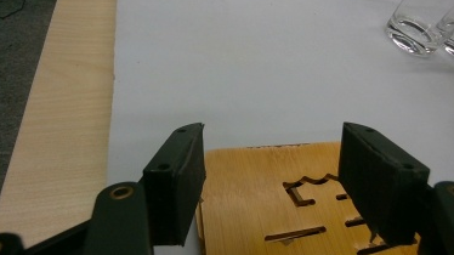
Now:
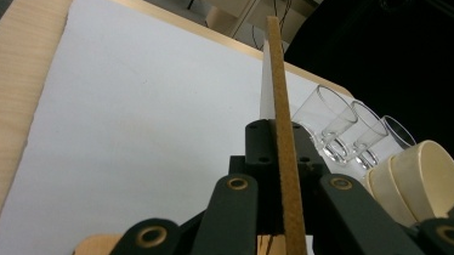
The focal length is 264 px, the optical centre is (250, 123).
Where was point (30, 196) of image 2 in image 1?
[130, 126]
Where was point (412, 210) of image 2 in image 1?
out of view
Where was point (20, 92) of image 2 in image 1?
[98, 35]
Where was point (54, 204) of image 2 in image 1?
[153, 132]
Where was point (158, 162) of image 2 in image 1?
[247, 80]
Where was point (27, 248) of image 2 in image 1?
[139, 175]
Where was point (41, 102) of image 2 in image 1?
[117, 37]
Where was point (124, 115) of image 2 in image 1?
[200, 38]
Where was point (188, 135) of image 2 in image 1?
[274, 49]
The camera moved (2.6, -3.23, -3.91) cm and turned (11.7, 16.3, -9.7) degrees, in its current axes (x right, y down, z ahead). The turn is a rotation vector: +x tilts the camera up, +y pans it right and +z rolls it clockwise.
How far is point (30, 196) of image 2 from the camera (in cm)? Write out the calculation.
In image 1: (130, 126)
Lens distortion: small
Corrected for the turn = (130, 126) rotated by (-11.7, -16.3, 9.7) degrees = (16, 155)
Disparity in y = 155 − 196 = -41 px
Pixels from centre = 155 − 123 = 32 px
Depth = (focal length × move down − pixels from centre × move ahead) ÷ disparity = (264 × (-3.23) − 32 × (-3.91)) ÷ (-41) = (-852.72 − (-125.12)) ÷ (-41) = -727.6 ÷ (-41) = 17.7 cm
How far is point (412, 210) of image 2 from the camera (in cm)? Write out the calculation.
In image 1: out of view, so can't triangulate
Estimated depth ≈ 25.0 cm
